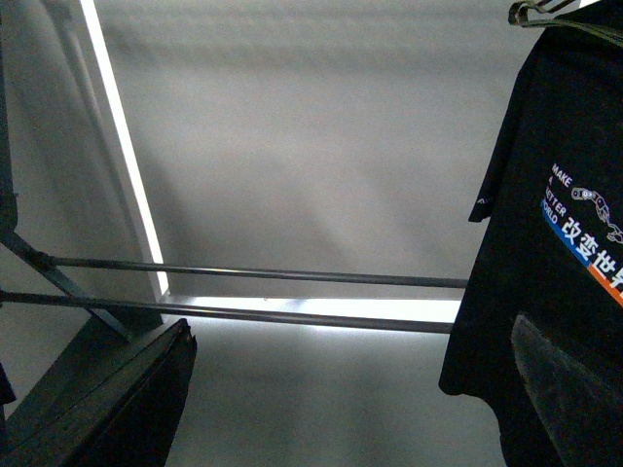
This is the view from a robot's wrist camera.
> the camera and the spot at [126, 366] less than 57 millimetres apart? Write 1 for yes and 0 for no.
0
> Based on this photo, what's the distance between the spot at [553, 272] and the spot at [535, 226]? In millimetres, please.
75 millimetres or so.
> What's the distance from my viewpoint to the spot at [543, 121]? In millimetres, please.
Roughly 537 millimetres from the viewpoint.
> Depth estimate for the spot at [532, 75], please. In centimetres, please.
Its depth is about 55.4 centimetres.
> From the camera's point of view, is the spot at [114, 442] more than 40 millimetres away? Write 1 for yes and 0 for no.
1
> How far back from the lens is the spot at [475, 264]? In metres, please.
Approximately 0.697 metres.
